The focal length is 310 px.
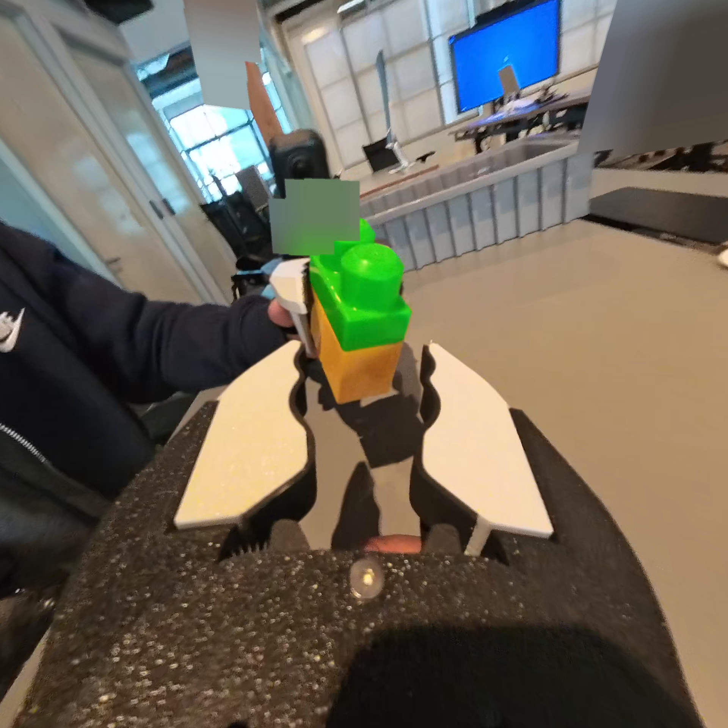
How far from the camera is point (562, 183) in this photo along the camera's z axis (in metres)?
0.429

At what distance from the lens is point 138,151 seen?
2924mm

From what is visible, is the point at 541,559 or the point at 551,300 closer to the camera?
the point at 541,559

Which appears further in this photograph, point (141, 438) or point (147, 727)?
point (141, 438)

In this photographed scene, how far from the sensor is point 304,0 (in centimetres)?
457.0

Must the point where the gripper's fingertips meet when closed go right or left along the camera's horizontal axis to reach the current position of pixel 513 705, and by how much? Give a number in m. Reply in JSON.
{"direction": "right", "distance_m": 0.018}

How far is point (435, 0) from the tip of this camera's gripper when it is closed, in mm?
7591

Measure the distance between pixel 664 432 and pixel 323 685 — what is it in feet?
0.736

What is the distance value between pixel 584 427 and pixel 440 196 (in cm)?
36.3

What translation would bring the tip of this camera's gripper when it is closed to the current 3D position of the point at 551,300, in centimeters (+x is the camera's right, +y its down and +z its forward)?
(19.4, -5.8, 17.1)

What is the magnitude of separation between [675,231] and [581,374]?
0.265m

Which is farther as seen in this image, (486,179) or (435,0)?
(435,0)

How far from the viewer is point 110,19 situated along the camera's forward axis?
2.990 metres

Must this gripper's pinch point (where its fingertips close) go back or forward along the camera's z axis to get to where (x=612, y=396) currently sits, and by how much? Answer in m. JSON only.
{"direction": "forward", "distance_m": 0.060}

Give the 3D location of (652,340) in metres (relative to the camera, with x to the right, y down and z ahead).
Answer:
(0.219, -0.018, 0.231)

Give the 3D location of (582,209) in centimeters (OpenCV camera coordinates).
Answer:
(32.1, -22.6, 44.8)

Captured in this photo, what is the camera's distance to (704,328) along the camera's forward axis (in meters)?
0.224

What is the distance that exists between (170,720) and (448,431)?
7.1 centimetres

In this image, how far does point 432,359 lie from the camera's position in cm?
11.6

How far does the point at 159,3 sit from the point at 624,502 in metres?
5.148

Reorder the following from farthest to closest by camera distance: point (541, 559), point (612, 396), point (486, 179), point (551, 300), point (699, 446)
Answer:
point (486, 179) > point (551, 300) > point (612, 396) > point (699, 446) > point (541, 559)

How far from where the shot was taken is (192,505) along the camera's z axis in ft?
0.209

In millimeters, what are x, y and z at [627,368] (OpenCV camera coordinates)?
(189, 3, 219)

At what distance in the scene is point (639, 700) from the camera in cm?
4.0

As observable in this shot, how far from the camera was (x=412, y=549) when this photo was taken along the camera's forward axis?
6.43 inches

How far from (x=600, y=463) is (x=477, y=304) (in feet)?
0.726

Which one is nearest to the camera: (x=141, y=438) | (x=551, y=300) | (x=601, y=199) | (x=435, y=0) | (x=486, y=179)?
(x=551, y=300)
